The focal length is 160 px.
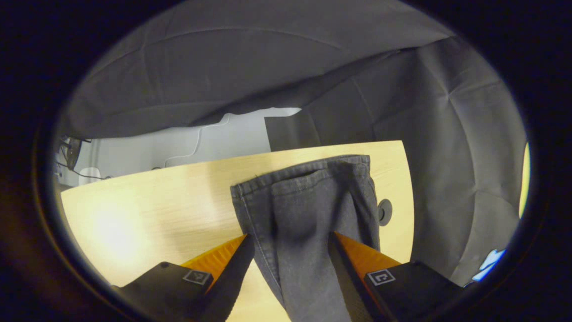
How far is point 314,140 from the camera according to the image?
111.2 centimetres

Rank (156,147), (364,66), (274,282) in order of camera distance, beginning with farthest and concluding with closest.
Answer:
(156,147)
(364,66)
(274,282)

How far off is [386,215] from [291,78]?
74.6 cm

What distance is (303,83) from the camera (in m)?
0.781

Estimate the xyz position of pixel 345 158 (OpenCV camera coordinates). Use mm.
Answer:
(86, -5, 221)

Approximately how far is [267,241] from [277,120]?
120.9 cm

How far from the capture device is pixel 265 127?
47.54 inches

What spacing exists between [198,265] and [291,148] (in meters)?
1.191

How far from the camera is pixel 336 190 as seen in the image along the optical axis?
185mm

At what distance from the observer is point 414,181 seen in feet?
1.517

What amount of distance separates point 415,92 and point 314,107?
28.07 inches

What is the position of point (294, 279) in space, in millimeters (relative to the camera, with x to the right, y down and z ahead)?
(8, 155, 136)

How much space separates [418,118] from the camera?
44.7 centimetres

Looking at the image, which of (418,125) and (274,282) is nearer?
(274,282)

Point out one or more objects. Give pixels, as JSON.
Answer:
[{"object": "light wooden table", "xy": [148, 211]}]

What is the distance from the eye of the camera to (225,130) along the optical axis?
1075mm

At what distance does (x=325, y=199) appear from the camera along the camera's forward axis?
17.8 centimetres

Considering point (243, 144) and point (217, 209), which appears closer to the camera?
point (217, 209)
